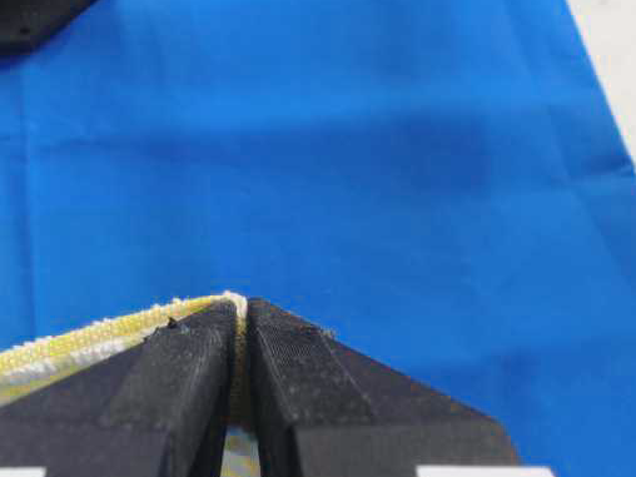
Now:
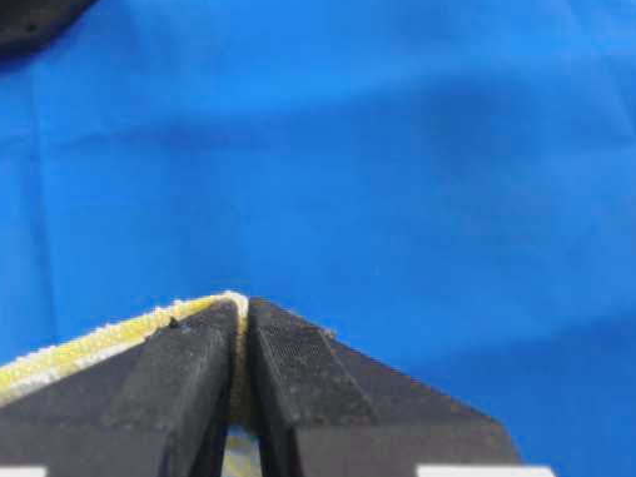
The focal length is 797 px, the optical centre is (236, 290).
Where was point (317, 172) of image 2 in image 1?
[284, 190]
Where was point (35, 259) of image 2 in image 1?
[18, 257]
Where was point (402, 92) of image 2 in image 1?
[369, 118]
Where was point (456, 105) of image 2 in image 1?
[417, 135]
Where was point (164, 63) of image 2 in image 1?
[149, 73]
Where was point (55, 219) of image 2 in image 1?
[38, 219]
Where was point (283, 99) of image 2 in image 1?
[258, 117]
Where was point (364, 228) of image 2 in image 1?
[323, 247]
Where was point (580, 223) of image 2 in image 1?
[518, 256]
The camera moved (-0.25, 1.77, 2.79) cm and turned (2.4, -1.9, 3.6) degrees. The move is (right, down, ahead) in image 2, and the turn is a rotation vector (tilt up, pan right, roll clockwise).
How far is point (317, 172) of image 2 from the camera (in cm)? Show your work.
Same point in image 1: (284, 190)
Lens distortion: small
Corrected for the turn = (284, 190) rotated by (-2.4, 1.9, -3.6) degrees = (305, 220)
Parallax in y = 220 − 172 = 48 px
Pixels from centre = 220 − 290 = -70 px
Depth = (focal length × move down − pixels from centre × move ahead) / parallax = (797 × 1.77 − (-70) × 2.79) / 48 = (1410.69 − (-195.3)) / 48 = 1605.99 / 48 = 33.5 cm
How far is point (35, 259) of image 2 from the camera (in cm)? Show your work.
Same point in image 1: (18, 257)
Lens distortion: small
Corrected for the turn = (18, 257) rotated by (-2.4, 1.9, -3.6) degrees = (46, 303)
Parallax in y = 303 − 259 = 44 px
Pixels from centre = 303 − 290 = 13 px
Depth = (focal length × move down − pixels from centre × move ahead) / parallax = (797 × 1.77 − 13 × 2.79) / 44 = (1410.69 − 36.27) / 44 = 1374.42 / 44 = 31.2 cm
